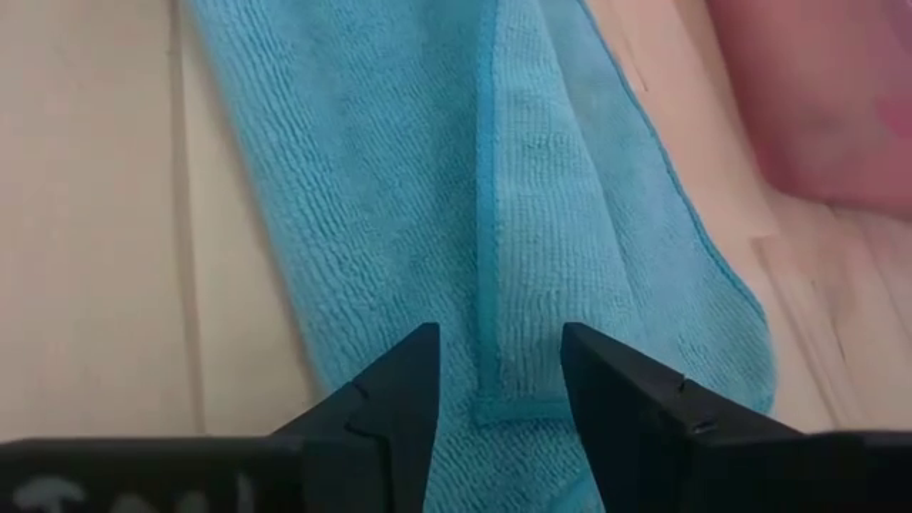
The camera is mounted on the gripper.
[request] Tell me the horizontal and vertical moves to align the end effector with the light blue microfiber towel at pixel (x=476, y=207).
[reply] Left by 0.6 centimetres; up by 2.3 centimetres
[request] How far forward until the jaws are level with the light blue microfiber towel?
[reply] About 3.4 centimetres
